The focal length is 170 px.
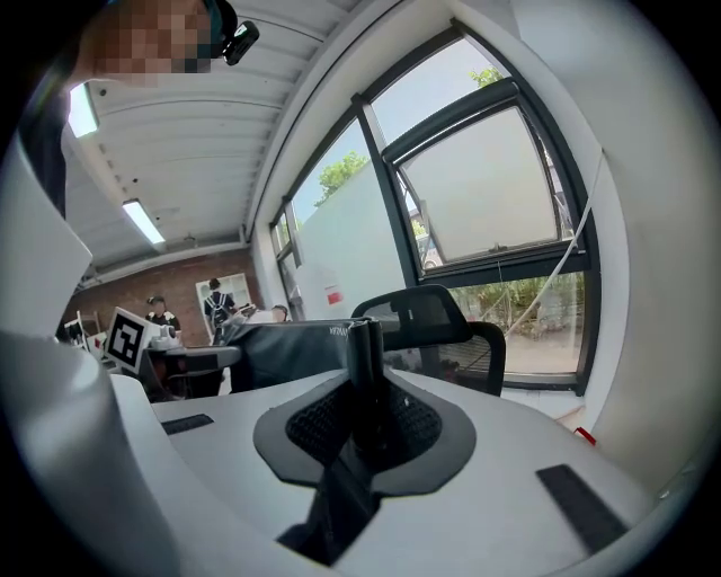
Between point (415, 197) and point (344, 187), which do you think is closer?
point (415, 197)

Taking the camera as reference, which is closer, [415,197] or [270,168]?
[415,197]

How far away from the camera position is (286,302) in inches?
115.87

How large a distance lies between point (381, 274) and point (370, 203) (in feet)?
1.775

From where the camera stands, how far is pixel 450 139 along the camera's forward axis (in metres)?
0.723

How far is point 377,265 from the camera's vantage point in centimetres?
127.3

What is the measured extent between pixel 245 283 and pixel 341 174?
315.1 cm

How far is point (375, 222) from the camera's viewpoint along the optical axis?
1194 millimetres

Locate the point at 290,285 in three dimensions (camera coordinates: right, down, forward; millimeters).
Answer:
(-1361, -23, 2847)

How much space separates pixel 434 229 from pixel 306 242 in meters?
1.550

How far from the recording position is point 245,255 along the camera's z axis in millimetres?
3286

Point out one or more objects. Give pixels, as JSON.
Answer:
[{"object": "bag", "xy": [287, 353]}]

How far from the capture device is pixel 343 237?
149.7cm

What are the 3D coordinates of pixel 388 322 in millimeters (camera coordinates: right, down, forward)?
(61, 104, 484)

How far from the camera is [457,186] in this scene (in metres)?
0.837

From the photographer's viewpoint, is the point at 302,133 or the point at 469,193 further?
the point at 302,133

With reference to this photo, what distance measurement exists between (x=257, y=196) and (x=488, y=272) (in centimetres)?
279.0

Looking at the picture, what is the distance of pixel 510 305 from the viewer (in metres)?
0.800
